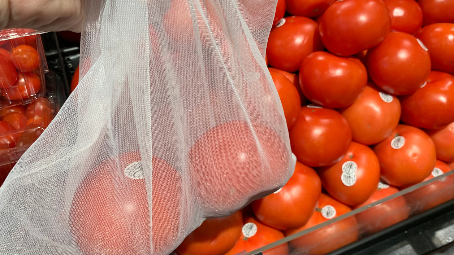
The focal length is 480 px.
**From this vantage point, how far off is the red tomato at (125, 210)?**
About 32.0 centimetres.

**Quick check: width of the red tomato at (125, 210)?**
About 8.3 centimetres.

